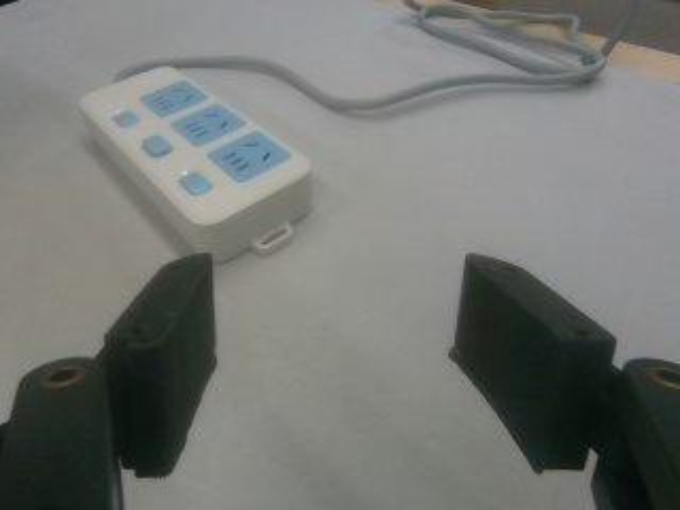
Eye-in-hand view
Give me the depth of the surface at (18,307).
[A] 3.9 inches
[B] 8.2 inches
[B] 8.2 inches
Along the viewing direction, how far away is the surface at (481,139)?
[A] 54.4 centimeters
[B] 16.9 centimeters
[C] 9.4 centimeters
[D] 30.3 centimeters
[D] 30.3 centimeters
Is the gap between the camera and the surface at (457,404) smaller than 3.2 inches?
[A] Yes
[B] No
[B] No
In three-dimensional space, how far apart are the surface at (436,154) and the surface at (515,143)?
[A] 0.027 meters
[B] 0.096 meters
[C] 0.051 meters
[C] 0.051 meters
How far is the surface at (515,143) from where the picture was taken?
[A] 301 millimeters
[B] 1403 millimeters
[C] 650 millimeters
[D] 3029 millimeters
[A] 301 millimeters
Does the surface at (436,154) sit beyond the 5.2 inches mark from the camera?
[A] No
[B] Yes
[B] Yes
